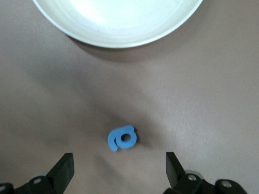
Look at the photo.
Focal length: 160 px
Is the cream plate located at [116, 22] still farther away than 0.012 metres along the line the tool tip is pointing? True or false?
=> true
